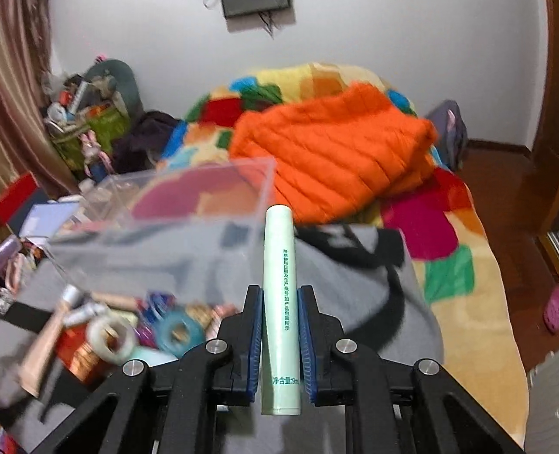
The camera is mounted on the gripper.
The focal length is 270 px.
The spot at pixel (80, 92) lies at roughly 131.1 centimeters from the camera.
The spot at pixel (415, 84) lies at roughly 142.1 centimeters from the camera.
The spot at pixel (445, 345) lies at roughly 30.2 centimeters from the camera.
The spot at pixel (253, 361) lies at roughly 7.7 centimeters from the camera.
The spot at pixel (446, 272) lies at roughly 38.9 centimeters from the camera.
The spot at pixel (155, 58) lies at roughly 142.8 centimeters from the camera.
